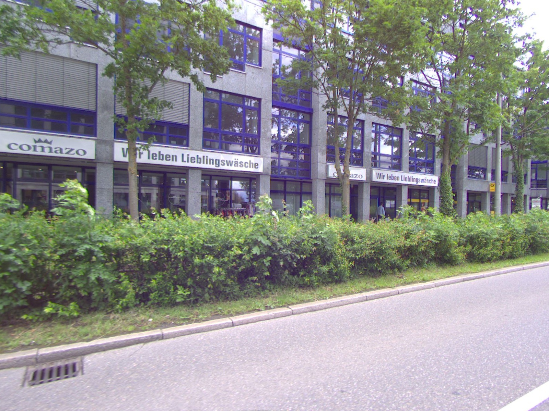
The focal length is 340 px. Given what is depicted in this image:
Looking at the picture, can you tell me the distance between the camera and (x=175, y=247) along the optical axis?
4.87 m

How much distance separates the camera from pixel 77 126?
41.7 ft

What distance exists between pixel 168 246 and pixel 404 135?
22.0 m

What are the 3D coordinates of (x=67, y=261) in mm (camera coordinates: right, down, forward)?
(-2710, 708, 4310)

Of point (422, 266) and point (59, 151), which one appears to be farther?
point (59, 151)

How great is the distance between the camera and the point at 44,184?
14.2 metres

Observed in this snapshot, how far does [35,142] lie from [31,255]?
32.5 ft

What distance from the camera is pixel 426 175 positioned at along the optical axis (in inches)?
972

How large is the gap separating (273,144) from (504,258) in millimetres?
11533

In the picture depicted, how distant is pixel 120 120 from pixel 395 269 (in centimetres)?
821

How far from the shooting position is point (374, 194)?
25933 millimetres

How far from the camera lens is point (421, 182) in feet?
79.7

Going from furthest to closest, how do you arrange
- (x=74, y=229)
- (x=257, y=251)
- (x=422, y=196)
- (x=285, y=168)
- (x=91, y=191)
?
(x=422, y=196)
(x=285, y=168)
(x=91, y=191)
(x=257, y=251)
(x=74, y=229)

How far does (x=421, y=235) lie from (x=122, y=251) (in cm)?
654

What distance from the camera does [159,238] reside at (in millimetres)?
4822

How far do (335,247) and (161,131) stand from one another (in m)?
10.5

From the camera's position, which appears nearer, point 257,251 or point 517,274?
point 257,251

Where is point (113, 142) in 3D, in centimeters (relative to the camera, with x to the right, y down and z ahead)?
(-640, -240, 1317)

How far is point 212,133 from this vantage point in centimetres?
1592

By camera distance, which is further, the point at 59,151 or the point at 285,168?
the point at 285,168

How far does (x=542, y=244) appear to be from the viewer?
40.2ft

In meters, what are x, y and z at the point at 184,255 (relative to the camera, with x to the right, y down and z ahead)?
(-1.31, 0.70, 4.85)

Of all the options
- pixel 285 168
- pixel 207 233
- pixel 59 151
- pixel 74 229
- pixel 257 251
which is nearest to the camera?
pixel 74 229
